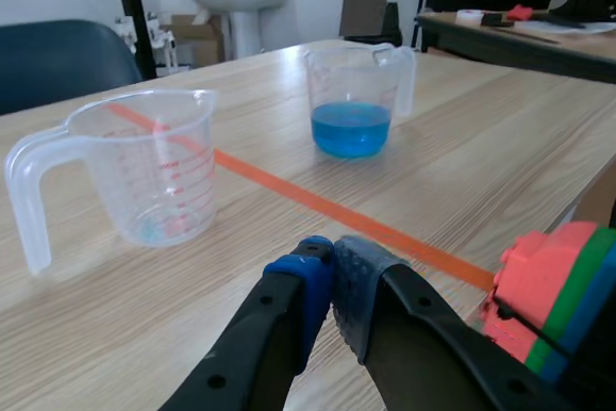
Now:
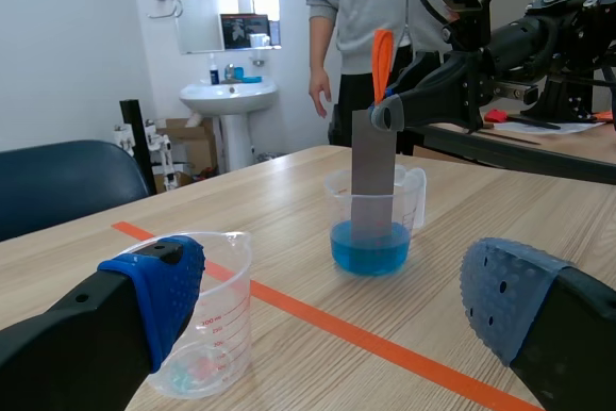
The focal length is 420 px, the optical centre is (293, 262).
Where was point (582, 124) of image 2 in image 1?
[611, 23]
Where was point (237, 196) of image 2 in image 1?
[230, 84]
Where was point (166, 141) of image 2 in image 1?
[170, 38]
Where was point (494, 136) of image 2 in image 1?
[511, 34]
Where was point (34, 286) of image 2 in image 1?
hidden
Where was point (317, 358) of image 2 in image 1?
[281, 221]
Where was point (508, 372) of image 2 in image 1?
[459, 238]
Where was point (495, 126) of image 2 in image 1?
[515, 24]
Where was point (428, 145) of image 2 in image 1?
[441, 45]
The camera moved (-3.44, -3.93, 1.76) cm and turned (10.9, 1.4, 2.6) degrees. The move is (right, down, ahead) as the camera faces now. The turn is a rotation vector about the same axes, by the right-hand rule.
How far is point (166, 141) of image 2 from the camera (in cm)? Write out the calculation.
In image 1: (170, 38)
Lens distortion: small
Corrected for the turn = (170, 38) rotated by (-10.9, -1.4, -2.6) degrees = (161, 136)
Disparity in x = 161 - 166 = -5 px, too small to triangulate
Depth ≈ 213.0 cm
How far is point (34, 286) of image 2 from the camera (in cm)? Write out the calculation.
In image 1: hidden, so can't triangulate
Depth ≈ 41.3 cm
